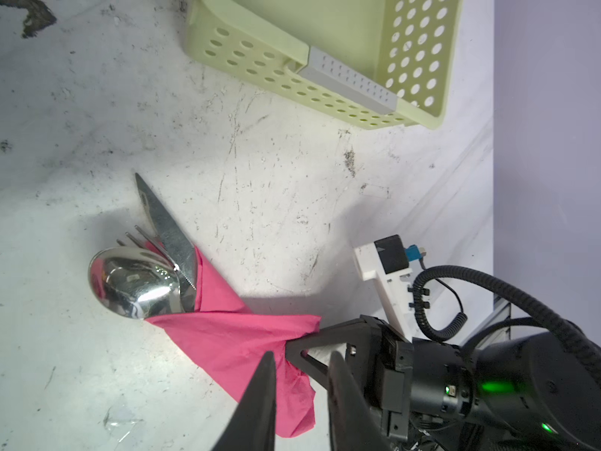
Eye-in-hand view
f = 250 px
1. Guess how far the spoon at column 134, row 285 is from the lens. A rough figure will do. Answer in a sentence.
From the lens, the spoon at column 134, row 285 is about 16 cm away.
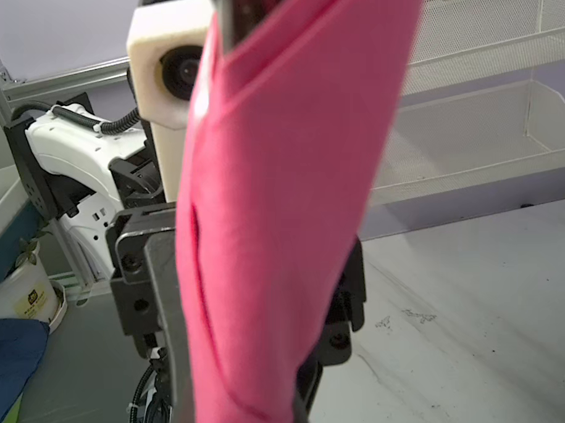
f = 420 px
2. Guess how far the spot at pixel column 539, row 35 is from the lens. A rough figure will do. Answer in a sentence.
From the lens, the spot at pixel column 539, row 35 is about 53 cm away.
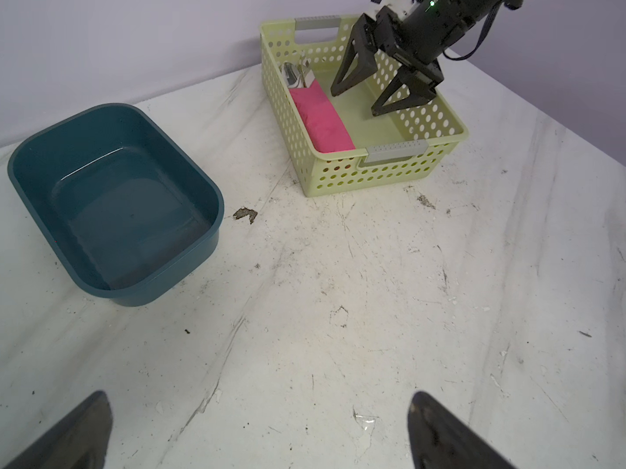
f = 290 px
3. Guess how far the pale green basket at column 373, row 174 is from the lens. A rough figure will do. Answer in a sentence.
From the lens, the pale green basket at column 373, row 174 is about 41 cm away.
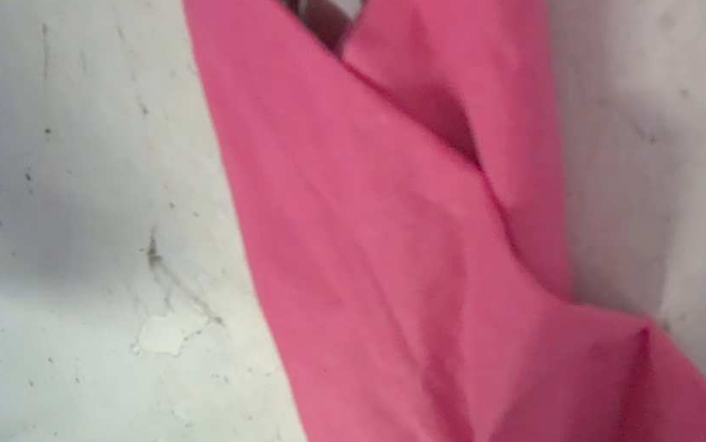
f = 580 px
4. Guess how far the spot at pixel column 704, row 24 is from the lens. A rough figure will do. Answer in a sentence.
From the lens, the spot at pixel column 704, row 24 is about 6 cm away.
